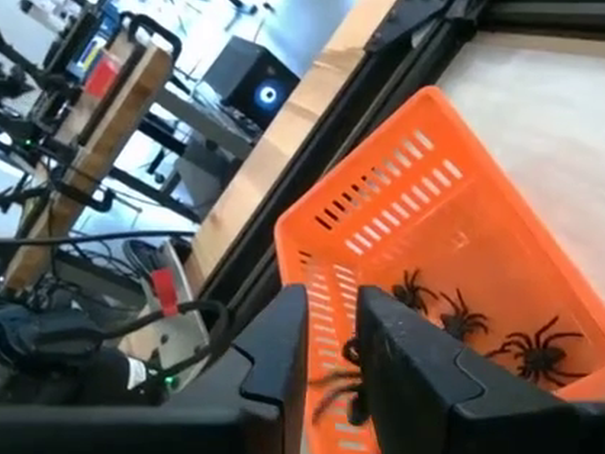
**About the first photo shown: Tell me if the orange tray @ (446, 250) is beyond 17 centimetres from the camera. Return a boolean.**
true

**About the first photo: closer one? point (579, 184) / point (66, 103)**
point (579, 184)

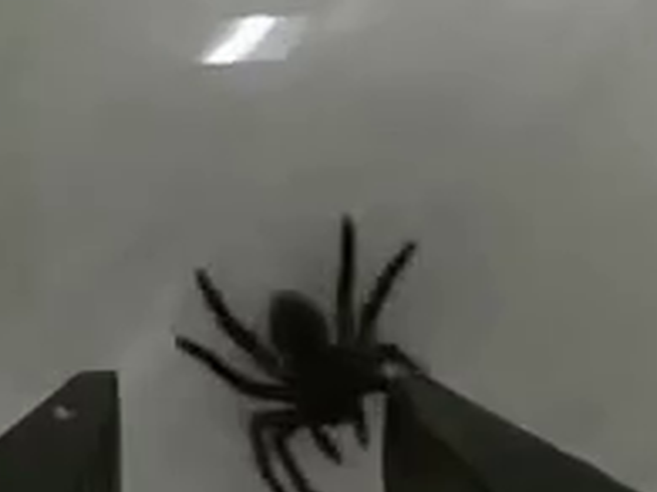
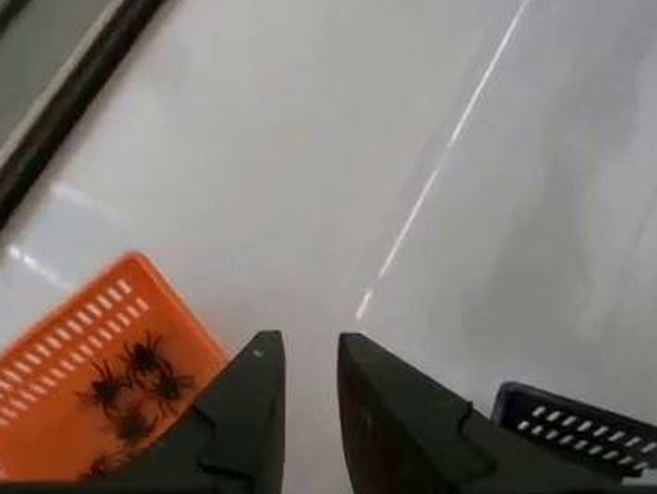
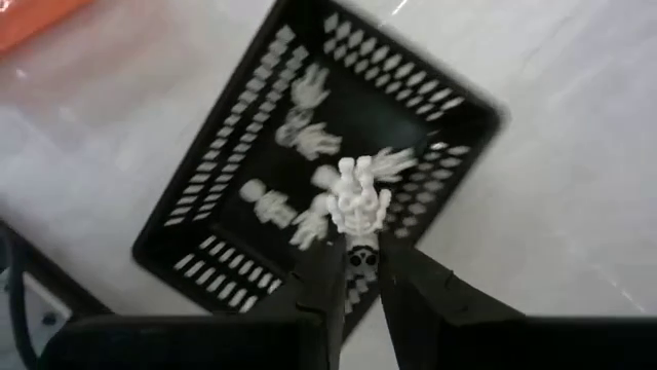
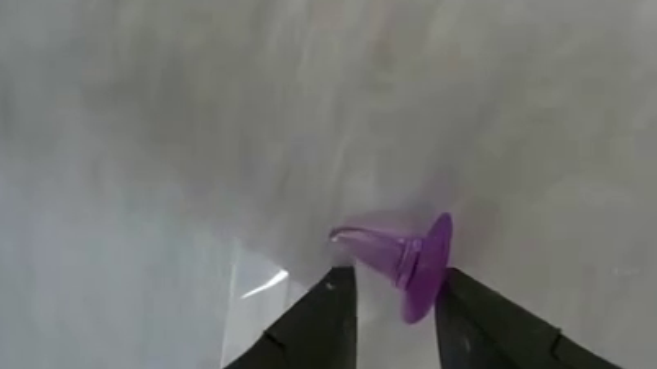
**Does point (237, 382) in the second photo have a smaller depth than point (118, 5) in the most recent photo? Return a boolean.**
false

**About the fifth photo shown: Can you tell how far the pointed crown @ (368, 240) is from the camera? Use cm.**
10.3 centimetres

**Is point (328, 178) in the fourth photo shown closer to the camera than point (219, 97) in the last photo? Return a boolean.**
false

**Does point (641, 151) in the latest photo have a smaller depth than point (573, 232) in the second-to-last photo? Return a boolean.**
true

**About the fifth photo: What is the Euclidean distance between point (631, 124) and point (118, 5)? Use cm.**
9.4 centimetres

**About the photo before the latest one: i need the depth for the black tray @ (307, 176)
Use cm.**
19.9 centimetres

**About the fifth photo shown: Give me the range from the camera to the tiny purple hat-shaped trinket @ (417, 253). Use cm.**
10.6 centimetres

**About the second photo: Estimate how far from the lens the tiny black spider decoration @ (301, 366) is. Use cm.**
13.0 centimetres

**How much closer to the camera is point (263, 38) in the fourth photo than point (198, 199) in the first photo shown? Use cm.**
237.3 centimetres

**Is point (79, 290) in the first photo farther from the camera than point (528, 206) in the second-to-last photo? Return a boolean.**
true

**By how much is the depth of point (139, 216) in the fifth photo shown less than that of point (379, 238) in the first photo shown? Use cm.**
17.4 centimetres

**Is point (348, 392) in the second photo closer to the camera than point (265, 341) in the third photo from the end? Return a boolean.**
false

